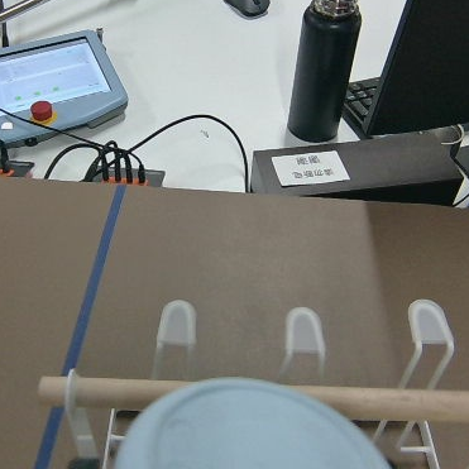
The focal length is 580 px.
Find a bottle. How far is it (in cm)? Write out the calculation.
Pixel: (331, 20)
Edge pixels: (298, 49), (351, 61)
Size in the image = √((351 - 298)² + (61 - 49)²) = 54 px
Actual size ≈ 6.6 cm
Distance from the camera = focal length · actual size / size in the image = 580 · 6.6 / 54 = 70.9 cm
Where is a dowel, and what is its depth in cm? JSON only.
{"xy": [357, 402], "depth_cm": 26.7}
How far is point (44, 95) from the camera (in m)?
0.850
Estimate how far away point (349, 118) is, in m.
0.834
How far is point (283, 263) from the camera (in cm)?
53.6
